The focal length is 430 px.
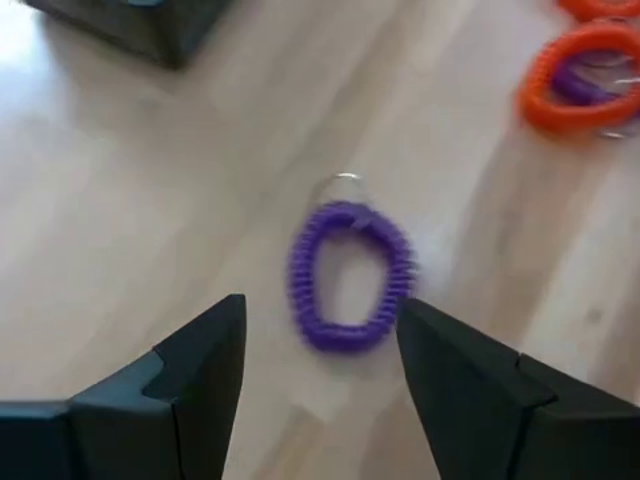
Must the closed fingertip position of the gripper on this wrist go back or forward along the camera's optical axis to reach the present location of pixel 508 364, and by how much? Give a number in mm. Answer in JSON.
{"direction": "back", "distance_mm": 37}

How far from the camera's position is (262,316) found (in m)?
0.157

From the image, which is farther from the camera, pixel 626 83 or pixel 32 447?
pixel 626 83

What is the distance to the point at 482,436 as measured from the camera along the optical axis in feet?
0.236

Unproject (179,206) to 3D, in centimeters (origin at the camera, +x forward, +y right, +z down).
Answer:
(17.0, -5.7, -1.4)

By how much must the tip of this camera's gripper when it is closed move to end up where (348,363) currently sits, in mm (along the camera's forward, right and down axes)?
(44, 7, 24)

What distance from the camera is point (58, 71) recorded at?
0.614 feet

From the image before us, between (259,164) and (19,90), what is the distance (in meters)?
0.114

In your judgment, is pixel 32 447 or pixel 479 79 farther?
pixel 479 79

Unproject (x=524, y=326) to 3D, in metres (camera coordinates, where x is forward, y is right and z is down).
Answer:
(0.164, 0.075, 0.032)

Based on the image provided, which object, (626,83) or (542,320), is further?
(626,83)

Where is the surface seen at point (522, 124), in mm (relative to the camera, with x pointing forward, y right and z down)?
(194, 88, -50)

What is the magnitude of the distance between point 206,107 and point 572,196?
0.521 ft

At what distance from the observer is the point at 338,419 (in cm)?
14.7

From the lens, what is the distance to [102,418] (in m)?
0.036

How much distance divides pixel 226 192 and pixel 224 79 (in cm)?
5.6

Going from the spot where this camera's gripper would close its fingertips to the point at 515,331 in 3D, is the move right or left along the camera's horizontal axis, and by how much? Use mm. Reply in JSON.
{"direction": "right", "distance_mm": 69}

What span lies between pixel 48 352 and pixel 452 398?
0.139 m

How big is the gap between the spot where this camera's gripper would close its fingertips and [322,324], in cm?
4.6

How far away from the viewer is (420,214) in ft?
0.577

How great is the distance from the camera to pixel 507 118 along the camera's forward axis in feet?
0.639

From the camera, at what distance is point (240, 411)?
0.478 feet

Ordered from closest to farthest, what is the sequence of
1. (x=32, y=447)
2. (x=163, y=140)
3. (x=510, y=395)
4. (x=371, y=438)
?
1. (x=32, y=447)
2. (x=510, y=395)
3. (x=371, y=438)
4. (x=163, y=140)

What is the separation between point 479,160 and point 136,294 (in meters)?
0.149

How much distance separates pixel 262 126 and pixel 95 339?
0.108 metres

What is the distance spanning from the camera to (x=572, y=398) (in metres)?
0.063

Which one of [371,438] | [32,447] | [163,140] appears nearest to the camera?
[32,447]
